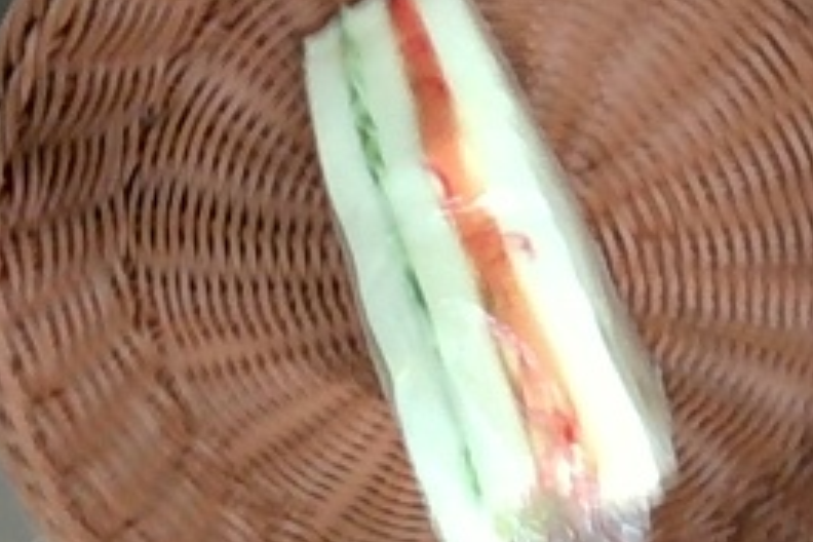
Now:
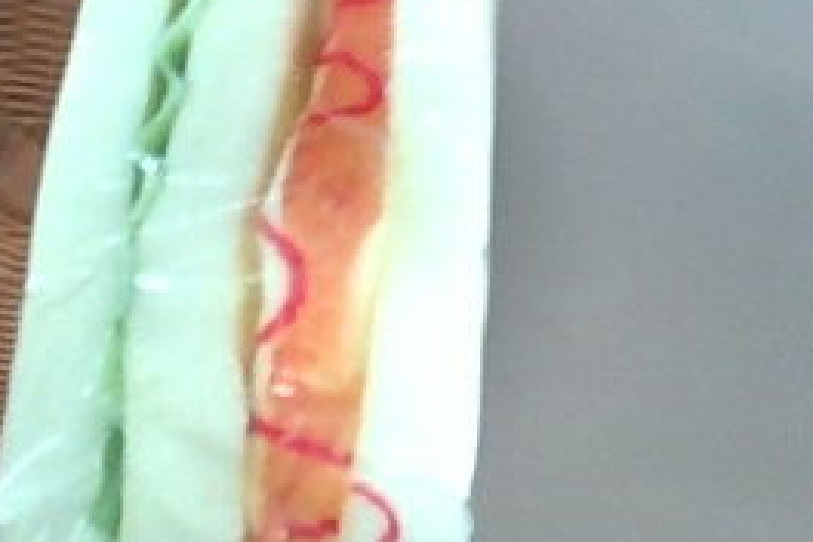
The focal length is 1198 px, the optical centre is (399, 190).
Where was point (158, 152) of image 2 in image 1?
moved
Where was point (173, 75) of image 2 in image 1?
moved
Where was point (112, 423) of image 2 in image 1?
moved
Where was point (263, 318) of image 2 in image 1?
moved
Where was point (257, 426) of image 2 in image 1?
moved
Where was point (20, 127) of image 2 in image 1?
hidden
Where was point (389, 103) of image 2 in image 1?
moved
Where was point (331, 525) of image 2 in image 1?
moved
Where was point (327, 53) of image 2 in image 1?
moved
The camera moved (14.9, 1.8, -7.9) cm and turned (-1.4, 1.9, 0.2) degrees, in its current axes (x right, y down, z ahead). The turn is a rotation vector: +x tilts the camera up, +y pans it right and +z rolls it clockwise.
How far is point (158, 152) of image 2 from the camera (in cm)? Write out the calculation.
Same point in image 1: it moved, so can't triangulate
Depth by eye ~ 12.5 cm
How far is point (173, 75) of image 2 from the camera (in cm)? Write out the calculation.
Same point in image 1: it moved, so can't triangulate
Depth by eye ~ 12.8 cm
